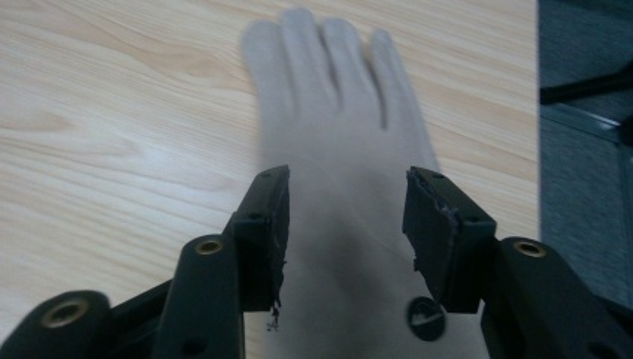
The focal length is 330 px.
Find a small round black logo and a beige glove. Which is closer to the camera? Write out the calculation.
Small round black logo: at (424, 313), depth ≈ 12.1 cm
Beige glove: at (344, 130), depth ≈ 15.2 cm
Comparison: 12.1 < 15.2
Answer: small round black logo
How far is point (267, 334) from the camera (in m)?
0.11
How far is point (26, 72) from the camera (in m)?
0.17
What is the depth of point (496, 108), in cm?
18.6
